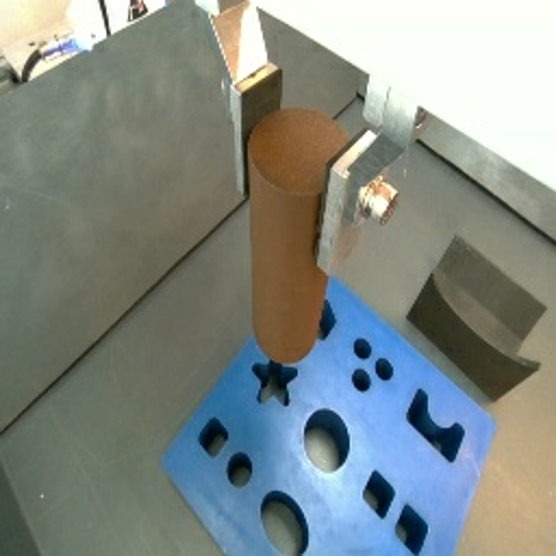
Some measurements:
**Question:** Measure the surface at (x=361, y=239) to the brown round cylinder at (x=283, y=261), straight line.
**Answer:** 368 mm

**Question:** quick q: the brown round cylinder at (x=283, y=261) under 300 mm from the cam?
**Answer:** yep

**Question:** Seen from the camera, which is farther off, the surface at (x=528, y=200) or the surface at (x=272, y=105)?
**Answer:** the surface at (x=528, y=200)

